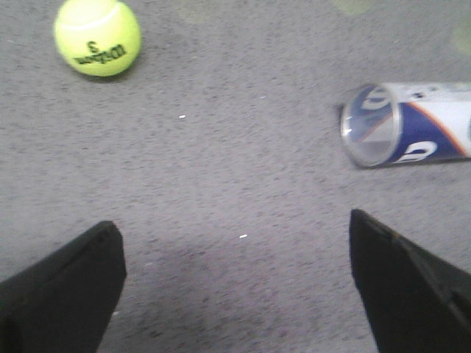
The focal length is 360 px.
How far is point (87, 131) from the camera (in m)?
0.30
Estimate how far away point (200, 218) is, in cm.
28.9
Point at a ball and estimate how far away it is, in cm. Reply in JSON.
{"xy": [97, 32], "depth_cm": 28.2}
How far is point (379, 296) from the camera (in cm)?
9.4
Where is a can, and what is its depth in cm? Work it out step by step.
Position in the image: (394, 123)
Endpoints: (405, 83), (405, 162)
Apparent span = 162 - 83 = 79 px
Actual span ~ 7.0 cm
Distance = focal length * actual span / apparent span = 360 * 7.0 / 79 = 31.9 cm
